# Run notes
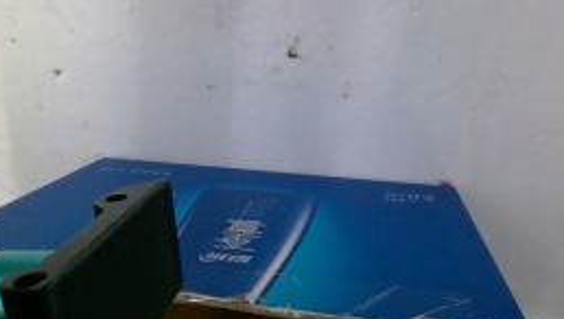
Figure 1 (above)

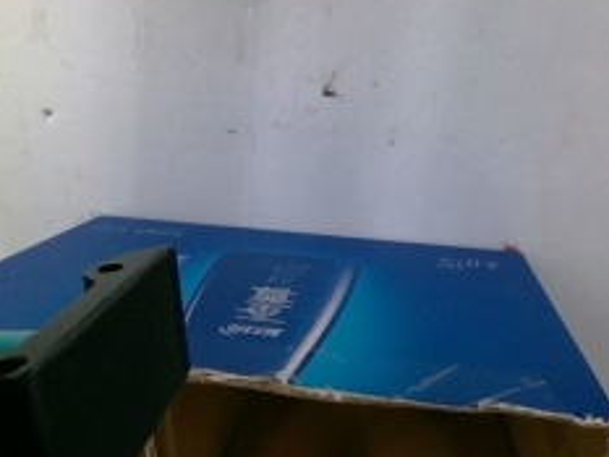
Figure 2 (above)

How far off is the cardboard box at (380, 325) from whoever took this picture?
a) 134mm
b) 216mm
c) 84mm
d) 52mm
b
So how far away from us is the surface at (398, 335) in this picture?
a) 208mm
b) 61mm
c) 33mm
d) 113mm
a
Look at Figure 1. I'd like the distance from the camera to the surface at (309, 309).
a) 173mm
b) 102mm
a
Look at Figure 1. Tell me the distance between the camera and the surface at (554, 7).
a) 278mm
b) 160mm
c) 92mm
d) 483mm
a
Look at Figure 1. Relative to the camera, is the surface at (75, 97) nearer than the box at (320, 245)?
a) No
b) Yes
a
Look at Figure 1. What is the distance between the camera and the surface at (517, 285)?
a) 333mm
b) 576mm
a
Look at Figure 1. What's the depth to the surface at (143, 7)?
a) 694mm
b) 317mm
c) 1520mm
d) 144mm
b
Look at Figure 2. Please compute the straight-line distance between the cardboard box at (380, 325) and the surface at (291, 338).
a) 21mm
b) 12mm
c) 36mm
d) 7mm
c
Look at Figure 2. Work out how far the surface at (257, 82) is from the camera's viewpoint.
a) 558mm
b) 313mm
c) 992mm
b
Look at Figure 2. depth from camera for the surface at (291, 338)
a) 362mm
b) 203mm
b
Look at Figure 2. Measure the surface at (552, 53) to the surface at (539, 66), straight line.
9mm
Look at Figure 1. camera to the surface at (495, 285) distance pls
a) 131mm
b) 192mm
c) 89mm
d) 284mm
b
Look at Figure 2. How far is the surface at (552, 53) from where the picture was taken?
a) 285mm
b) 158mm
a
